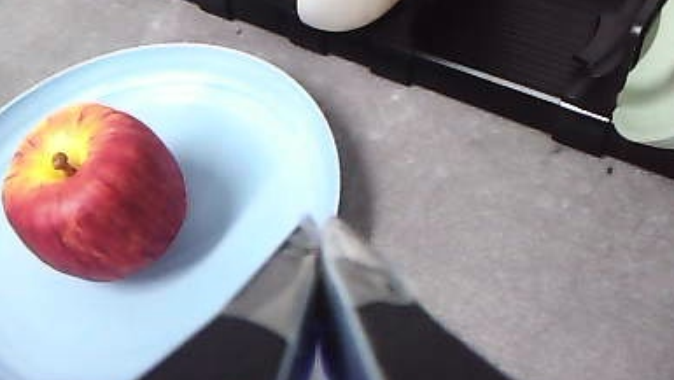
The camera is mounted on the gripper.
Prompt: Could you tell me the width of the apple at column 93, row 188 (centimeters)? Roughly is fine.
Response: Probably around 8 cm.

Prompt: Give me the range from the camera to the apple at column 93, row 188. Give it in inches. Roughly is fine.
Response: 12 in or so.

